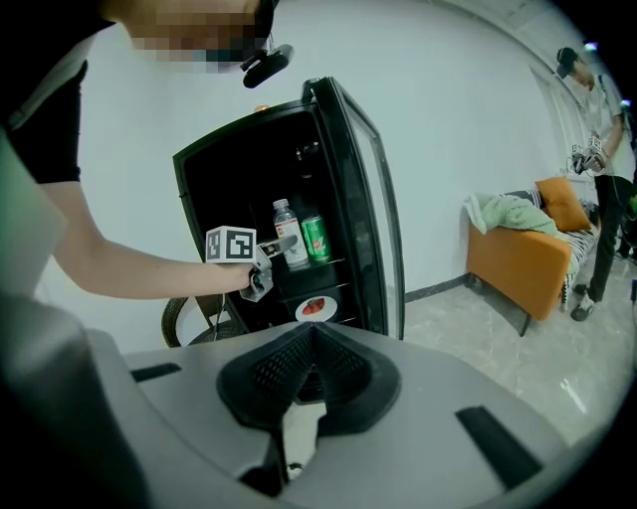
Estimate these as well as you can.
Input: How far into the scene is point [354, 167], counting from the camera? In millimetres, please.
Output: Somewhere near 234 millimetres.
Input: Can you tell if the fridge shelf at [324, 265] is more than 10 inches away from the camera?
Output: yes
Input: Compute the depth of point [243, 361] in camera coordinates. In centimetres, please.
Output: Looks like 5.7 centimetres.
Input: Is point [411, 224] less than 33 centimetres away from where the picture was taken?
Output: no
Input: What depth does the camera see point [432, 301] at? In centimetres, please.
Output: Estimated at 90.3 centimetres.
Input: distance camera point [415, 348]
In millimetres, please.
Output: The depth is 65 millimetres.
